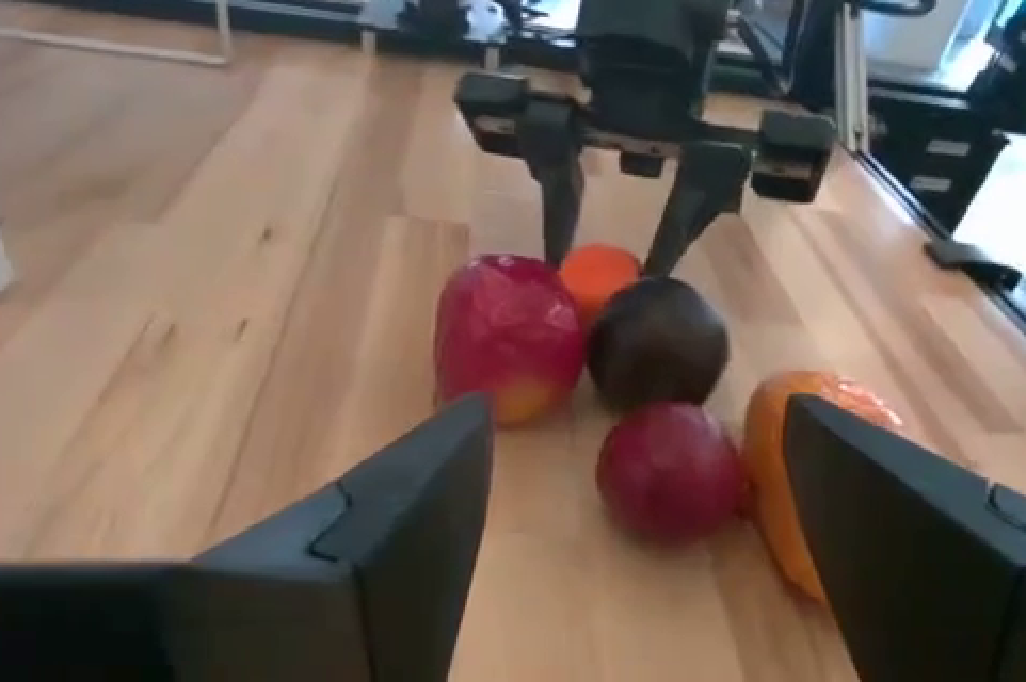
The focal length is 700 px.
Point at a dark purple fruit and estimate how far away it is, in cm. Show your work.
Pixel: (660, 337)
Opposite edges: (590, 350), (725, 335)
Apparent size = √((725 - 590)² + (350 - 335)²) = 136 px
Actual size ≈ 5.3 cm
Distance from the camera = focal length × actual size / apparent size = 700 × 5.3 / 136 = 27.3 cm
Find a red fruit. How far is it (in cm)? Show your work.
Pixel: (508, 327)
Opposite edges: (509, 256), (509, 423)
Apparent size = 423 - 256 = 167 px
Actual size ≈ 6.3 cm
Distance from the camera = focal length × actual size / apparent size = 700 × 6.3 / 167 = 26.4 cm
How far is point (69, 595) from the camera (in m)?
0.034
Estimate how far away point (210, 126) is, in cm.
43.5
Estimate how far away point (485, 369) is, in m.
0.249
